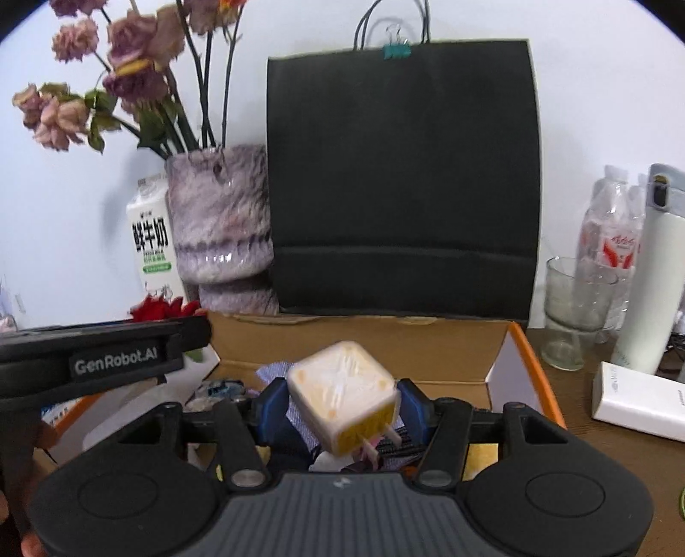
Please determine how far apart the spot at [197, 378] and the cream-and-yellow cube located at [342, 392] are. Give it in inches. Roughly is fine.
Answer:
10 in
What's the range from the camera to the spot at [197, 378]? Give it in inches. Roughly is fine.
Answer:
12 in
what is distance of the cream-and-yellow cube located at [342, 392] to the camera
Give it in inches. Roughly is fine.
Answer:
5 in
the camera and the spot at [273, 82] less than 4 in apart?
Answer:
Nope
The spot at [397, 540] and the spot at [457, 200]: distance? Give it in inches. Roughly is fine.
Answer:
11 in
